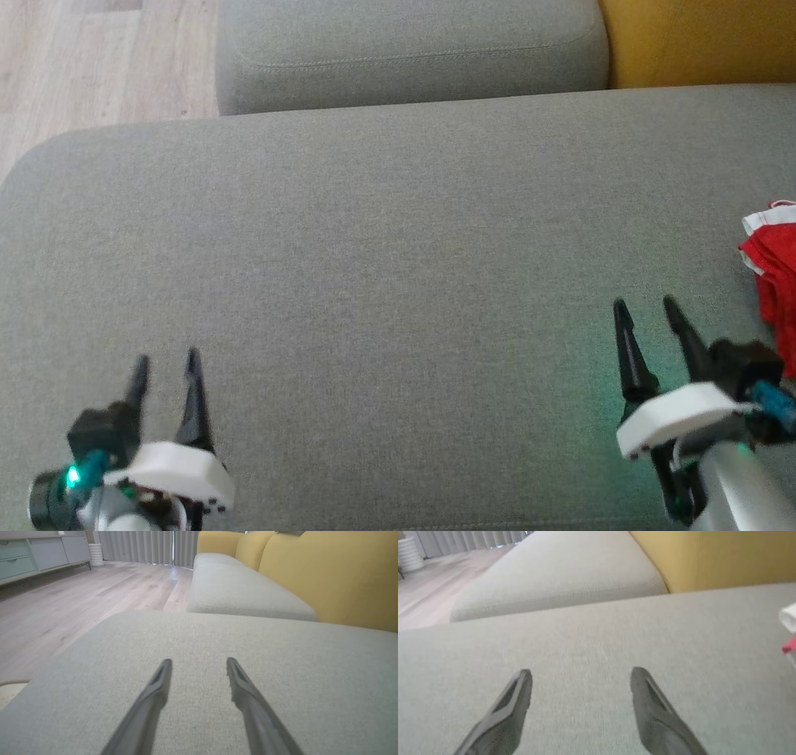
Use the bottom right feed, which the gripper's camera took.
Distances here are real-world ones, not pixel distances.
> What is the Euclidean distance between pixel (488, 740) and pixel (683, 542)? Reply in plain English.
The distance separating pixel (488, 740) and pixel (683, 542) is roughly 57.0 centimeters.
> Give me the range from the camera to pixel (586, 628). Reply in plain English.
The camera's distance to pixel (586, 628) comes out to 33.3 centimeters.
> i need the depth for pixel (794, 564)
Reply in plain English.
Seen from the camera, pixel (794, 564) lies at a depth of 50.1 centimeters.
> Tell me how much more distant pixel (538, 684) is than pixel (586, 715). Reply in plain English.
The distance from the camera to pixel (538, 684) minus the distance to pixel (586, 715) comes out to 3.9 centimeters.
